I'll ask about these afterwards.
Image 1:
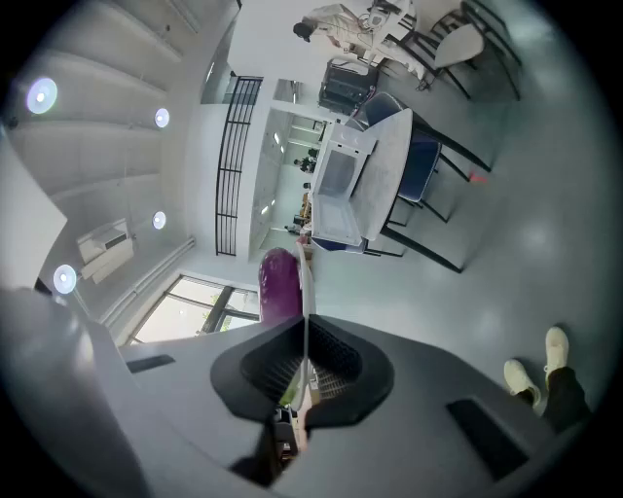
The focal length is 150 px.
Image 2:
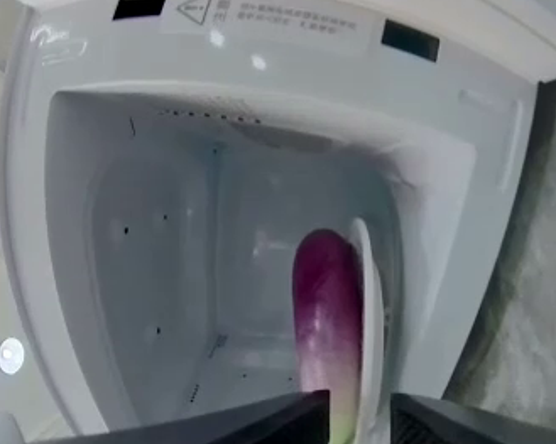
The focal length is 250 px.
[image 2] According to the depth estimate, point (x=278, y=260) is 33 cm from the camera.
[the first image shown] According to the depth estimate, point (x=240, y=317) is 354 cm from the camera.
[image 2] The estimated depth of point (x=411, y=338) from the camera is 11 cm.
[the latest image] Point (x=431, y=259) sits 10 cm from the camera.
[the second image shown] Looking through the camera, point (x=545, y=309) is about 6 cm away.
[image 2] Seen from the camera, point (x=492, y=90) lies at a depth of 8 cm.
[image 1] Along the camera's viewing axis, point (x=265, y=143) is 373 cm out.
